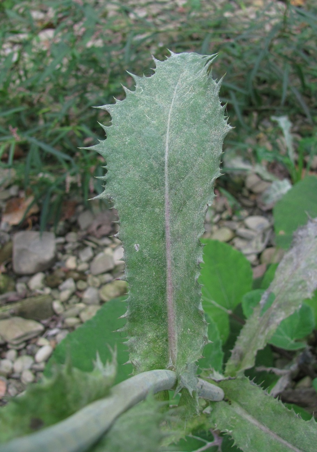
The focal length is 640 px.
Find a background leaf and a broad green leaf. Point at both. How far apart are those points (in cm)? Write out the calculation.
Background leaf: pixel (223, 282), depth ~ 46.3 cm
Broad green leaf: pixel (165, 207), depth ~ 33.6 cm
Difference in the image plane ~ 6.7 cm
Depth difference = 46.3 - 33.6 = 12.7 cm
Straight-line distance = sqrt(difference in the image plane**2 + depth difference**2) = sqrt(6.7**2 + 12.7**2) = 14.4 cm
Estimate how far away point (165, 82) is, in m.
0.34
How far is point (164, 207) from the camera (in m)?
0.34
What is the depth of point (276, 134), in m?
0.59
